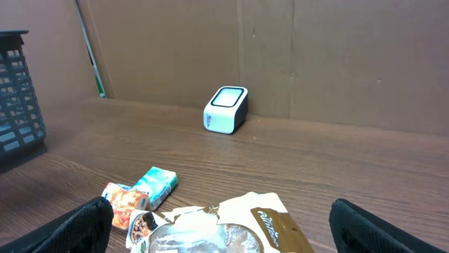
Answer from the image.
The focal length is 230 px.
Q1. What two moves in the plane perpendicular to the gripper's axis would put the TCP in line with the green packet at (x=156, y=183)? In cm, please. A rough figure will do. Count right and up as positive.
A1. (-11, -17)

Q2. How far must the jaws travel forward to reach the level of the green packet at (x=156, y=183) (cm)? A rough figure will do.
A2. 23

